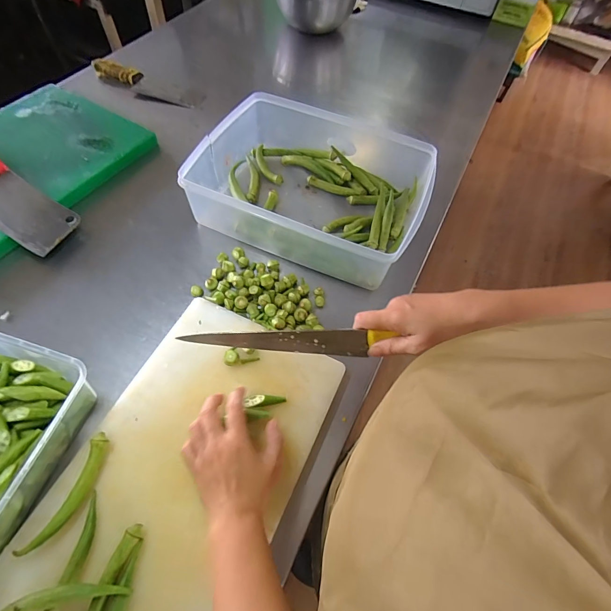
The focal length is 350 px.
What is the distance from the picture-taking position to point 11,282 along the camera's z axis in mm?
537

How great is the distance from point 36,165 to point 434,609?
82.4 centimetres

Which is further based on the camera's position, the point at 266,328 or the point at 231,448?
the point at 266,328

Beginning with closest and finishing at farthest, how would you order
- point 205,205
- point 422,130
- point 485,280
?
1. point 205,205
2. point 422,130
3. point 485,280

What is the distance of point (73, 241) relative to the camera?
58.1cm

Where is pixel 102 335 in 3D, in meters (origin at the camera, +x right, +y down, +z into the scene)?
(-0.295, 0.044, 0.509)

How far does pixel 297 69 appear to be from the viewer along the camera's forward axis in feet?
3.811

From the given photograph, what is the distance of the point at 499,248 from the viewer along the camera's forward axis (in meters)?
1.985

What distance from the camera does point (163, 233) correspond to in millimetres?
609

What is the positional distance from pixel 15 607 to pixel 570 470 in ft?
1.539

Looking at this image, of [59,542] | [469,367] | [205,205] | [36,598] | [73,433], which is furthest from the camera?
[205,205]

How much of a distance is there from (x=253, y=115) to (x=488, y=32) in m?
1.081

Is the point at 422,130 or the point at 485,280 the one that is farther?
the point at 485,280

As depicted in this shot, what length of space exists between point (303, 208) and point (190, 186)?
22.1 cm

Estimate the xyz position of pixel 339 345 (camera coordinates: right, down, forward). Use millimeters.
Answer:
(42, 49, 432)

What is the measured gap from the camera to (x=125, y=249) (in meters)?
0.585

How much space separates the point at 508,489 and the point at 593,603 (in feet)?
0.177

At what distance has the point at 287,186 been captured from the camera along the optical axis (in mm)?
688

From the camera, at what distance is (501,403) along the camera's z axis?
0.686ft

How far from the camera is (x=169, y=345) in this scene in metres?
0.489

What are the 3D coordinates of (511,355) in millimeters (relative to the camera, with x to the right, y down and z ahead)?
(140, 34, 239)

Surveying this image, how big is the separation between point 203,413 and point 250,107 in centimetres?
57.3

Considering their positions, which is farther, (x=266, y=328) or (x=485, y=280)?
(x=485, y=280)
